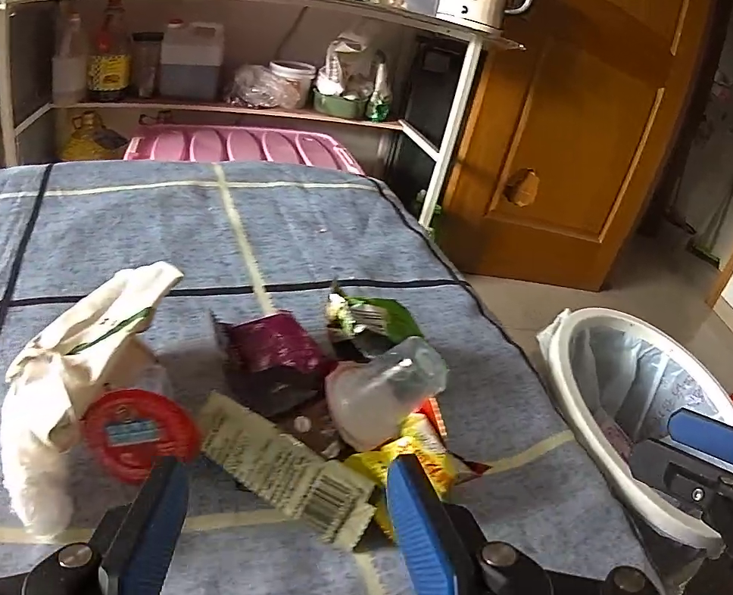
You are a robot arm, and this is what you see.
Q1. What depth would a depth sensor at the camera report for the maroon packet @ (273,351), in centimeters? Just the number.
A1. 20.7

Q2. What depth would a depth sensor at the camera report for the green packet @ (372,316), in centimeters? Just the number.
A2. 23.1

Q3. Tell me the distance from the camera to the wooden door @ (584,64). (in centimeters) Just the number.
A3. 111.1

